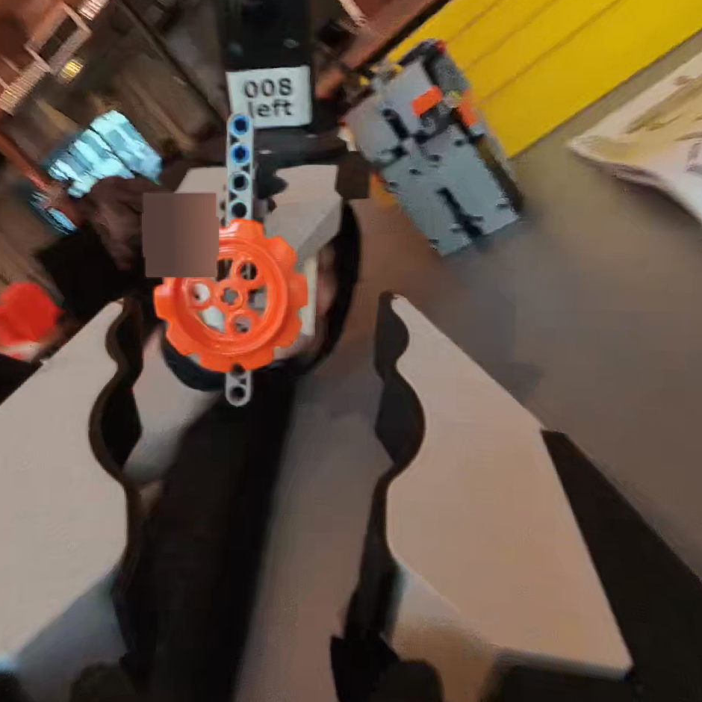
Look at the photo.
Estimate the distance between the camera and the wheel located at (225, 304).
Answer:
6.1 inches
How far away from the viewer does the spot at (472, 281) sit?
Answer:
14.4 inches
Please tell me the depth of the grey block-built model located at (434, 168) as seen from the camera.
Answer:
15.1 inches
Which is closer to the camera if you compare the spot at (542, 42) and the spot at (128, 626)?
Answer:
the spot at (128, 626)
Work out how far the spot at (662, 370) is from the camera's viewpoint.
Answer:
8.8 inches
